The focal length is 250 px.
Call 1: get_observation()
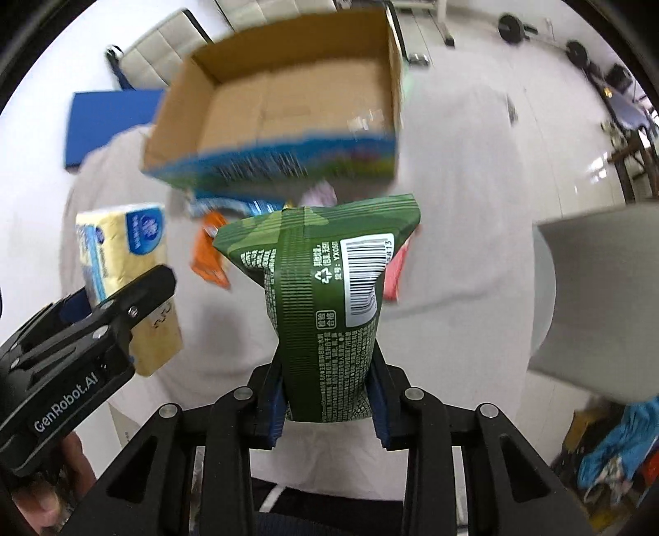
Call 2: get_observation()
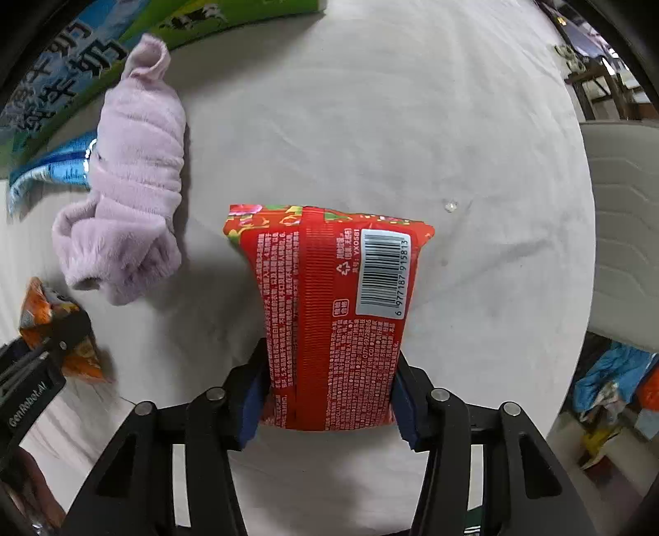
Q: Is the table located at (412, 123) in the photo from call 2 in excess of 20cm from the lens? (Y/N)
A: N
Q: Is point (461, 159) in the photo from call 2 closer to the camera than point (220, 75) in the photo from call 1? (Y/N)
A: Y
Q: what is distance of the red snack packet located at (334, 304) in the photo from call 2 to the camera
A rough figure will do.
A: 8cm
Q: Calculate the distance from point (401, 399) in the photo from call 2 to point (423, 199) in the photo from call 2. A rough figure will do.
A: 8cm
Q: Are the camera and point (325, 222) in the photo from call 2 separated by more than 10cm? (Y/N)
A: N
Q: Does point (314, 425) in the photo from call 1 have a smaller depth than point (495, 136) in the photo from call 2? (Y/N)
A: N
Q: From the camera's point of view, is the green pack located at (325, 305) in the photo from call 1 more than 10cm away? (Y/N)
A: N
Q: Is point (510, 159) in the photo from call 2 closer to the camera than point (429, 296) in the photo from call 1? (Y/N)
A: Y
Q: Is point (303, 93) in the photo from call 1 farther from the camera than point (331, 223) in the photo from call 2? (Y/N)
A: Y
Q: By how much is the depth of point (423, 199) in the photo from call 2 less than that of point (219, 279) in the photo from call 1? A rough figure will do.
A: 18cm
